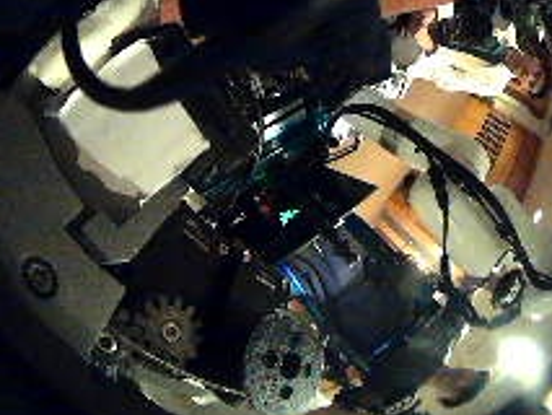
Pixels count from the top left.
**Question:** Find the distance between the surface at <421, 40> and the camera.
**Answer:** 48.2 cm

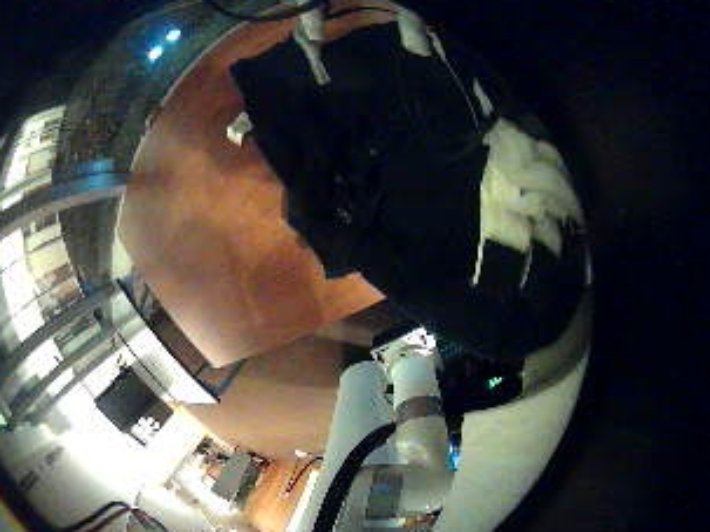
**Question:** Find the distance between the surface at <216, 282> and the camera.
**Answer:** 28.3 cm

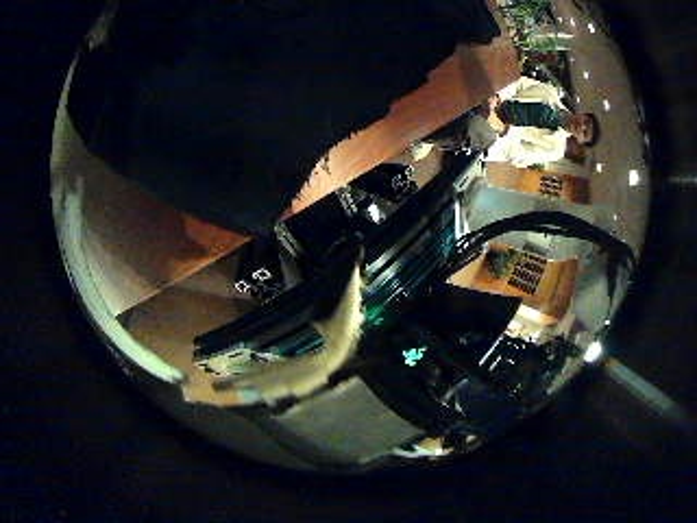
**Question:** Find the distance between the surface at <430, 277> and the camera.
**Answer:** 25.0 cm

